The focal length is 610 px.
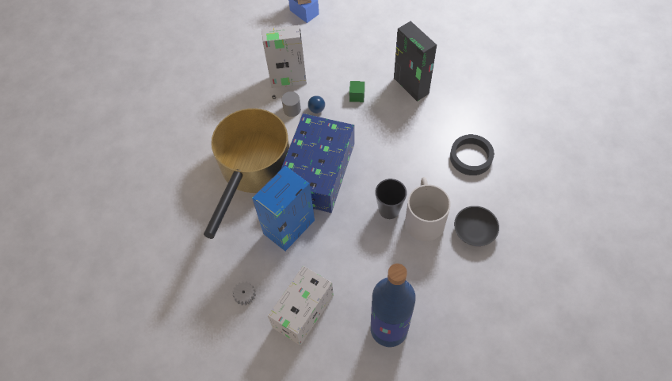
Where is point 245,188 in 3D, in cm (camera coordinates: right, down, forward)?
(-20.4, -0.4, 138.1)

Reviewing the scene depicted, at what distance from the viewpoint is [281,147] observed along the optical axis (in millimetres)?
1450

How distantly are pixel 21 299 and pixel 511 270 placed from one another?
1031mm

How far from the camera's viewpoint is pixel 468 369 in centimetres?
118.8

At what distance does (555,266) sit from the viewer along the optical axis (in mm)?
1286

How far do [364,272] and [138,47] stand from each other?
87.0 centimetres

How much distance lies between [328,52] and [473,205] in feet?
1.863

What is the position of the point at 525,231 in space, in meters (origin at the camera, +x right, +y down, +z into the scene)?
(0.409, 0.088, 1.328)

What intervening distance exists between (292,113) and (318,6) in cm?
34.4

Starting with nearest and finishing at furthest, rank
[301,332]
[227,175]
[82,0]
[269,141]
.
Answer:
[301,332] < [227,175] < [269,141] < [82,0]

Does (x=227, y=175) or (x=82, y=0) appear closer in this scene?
(x=227, y=175)

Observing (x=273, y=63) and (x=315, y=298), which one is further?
(x=273, y=63)

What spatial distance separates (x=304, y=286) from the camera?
119.9 centimetres

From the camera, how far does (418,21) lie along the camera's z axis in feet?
5.376

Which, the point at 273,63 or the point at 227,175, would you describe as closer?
the point at 227,175

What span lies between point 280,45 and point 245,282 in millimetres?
548

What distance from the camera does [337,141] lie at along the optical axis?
53.68 inches

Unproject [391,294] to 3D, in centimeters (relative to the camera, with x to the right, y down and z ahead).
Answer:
(9.3, 17.3, 101.9)

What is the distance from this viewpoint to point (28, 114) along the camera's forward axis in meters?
1.526

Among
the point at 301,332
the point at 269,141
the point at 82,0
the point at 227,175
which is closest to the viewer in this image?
the point at 301,332

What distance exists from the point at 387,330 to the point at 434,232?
0.266 m

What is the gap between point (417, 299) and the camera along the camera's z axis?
1.260m

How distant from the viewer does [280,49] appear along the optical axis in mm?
1426
